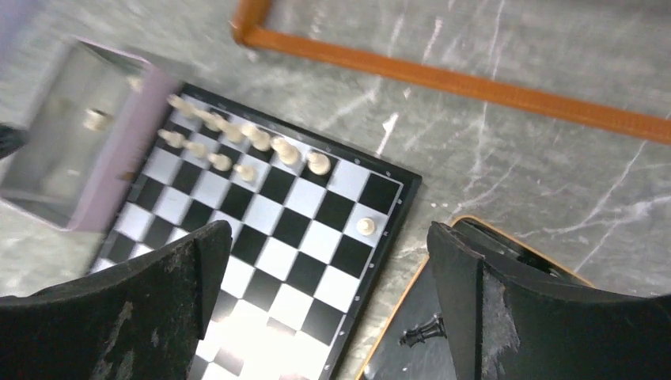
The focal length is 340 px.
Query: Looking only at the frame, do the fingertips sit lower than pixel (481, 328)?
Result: no
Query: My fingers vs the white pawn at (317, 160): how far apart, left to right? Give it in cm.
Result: left 1.7
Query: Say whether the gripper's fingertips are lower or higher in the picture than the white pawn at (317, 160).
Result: lower
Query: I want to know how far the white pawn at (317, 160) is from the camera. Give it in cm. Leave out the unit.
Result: 32.0
